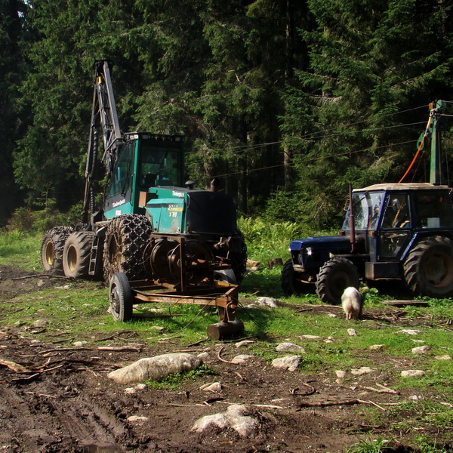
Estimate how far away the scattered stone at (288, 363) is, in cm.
605.9
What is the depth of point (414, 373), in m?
5.672
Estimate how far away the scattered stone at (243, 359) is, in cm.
635.2
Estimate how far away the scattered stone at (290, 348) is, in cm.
671.5
